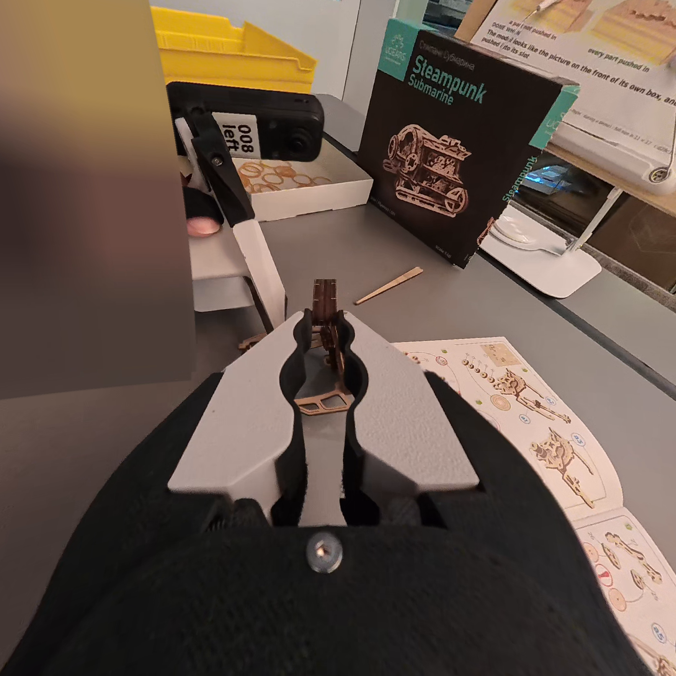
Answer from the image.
the dark kit box at (x=459, y=148) ↔ point (x=430, y=578) distance: 35.8 centimetres
point (x=320, y=481) ↔ point (x=370, y=475) distance: 13.0 centimetres
point (x=260, y=80) ↔ point (x=470, y=464) distance: 51.2 centimetres
point (x=517, y=237) ↔ point (x=446, y=465) distance: 45.2 centimetres
closest to lens, the dark kit box at (x=459, y=148) or point (x=370, y=475): point (x=370, y=475)
point (x=517, y=237) depth estimate: 42.8 centimetres
depth reading for point (x=320, y=481): 18.6 centimetres
